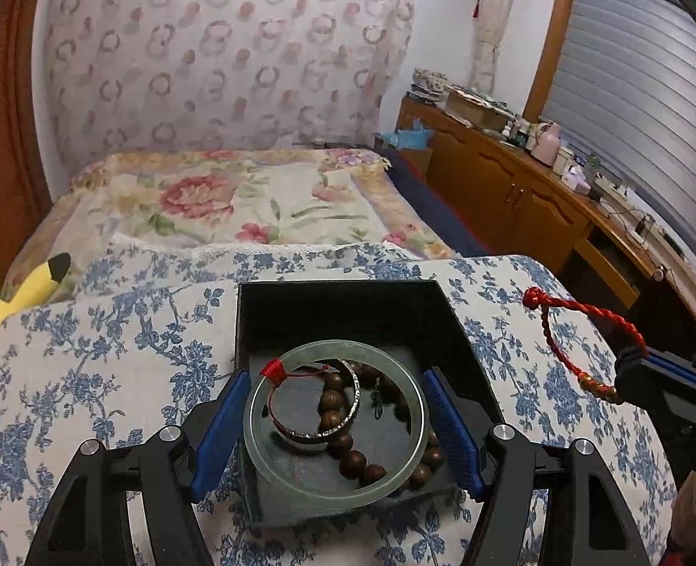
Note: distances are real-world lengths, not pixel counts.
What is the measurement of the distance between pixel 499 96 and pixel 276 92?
145.2 centimetres

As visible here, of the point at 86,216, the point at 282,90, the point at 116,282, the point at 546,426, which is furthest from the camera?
the point at 282,90

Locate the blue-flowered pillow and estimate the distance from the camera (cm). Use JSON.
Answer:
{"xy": [94, 379], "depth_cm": 14.6}

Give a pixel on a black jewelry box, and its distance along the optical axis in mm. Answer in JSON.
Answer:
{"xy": [353, 305], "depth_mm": 191}

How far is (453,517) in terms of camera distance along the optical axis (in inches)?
5.27

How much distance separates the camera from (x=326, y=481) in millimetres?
141

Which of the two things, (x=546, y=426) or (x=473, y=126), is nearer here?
(x=546, y=426)

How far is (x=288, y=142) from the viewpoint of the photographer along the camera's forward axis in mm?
1820

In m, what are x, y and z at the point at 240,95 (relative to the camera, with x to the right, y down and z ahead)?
(-0.630, -1.136, 1.467)

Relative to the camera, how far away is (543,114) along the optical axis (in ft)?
4.457

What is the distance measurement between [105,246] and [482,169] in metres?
1.639

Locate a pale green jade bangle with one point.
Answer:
(338,489)

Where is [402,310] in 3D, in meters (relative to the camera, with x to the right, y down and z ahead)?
(0.037, 0.019, 0.203)

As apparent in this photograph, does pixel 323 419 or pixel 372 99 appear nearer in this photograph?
pixel 323 419

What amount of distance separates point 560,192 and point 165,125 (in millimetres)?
2117

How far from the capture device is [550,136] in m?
1.170

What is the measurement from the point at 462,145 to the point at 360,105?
747 millimetres

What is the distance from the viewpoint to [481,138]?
1369 millimetres

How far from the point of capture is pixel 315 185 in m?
1.002

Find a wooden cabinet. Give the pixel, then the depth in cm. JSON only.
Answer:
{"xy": [534, 198], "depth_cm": 115.8}

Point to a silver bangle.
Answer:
[338,430]

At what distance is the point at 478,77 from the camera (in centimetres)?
151.8

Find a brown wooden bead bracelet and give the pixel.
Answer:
(348,457)
